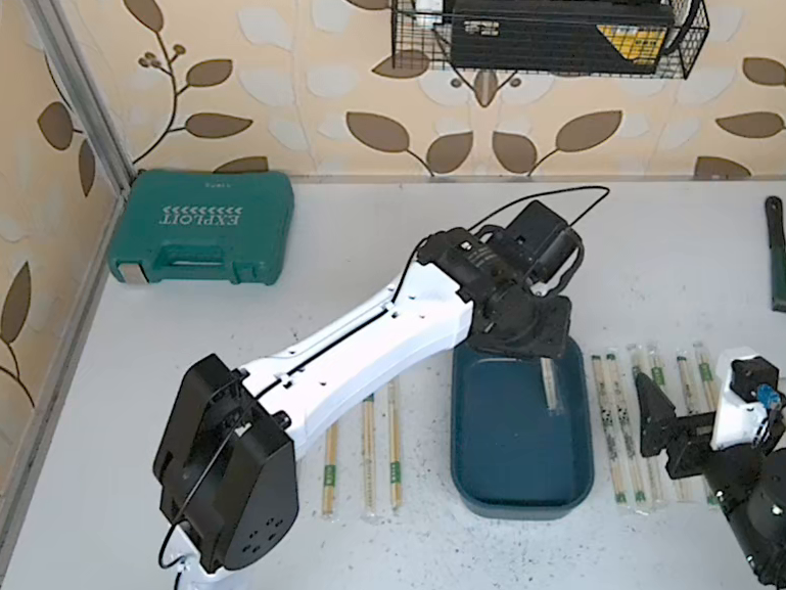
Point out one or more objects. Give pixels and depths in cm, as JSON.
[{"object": "green plastic tool case", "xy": [231, 227], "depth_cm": 111.0}, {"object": "black power supply box", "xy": [490, 35], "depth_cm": 85.0}]
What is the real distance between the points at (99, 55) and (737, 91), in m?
0.938
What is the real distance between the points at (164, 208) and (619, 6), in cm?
71.1
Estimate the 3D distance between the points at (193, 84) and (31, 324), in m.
0.412
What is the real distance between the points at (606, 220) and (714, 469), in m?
0.572
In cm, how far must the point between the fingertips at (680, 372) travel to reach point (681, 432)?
9.5
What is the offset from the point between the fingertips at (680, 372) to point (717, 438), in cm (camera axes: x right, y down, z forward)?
0.2, 4.4, -9.5
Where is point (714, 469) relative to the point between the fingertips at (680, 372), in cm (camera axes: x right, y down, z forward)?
0.1, 7.3, -9.4
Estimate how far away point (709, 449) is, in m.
0.686
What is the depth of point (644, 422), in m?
0.740
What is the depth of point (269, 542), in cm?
52.7
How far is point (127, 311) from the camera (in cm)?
108.3
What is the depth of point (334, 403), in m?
0.517
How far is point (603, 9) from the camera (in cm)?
84.5
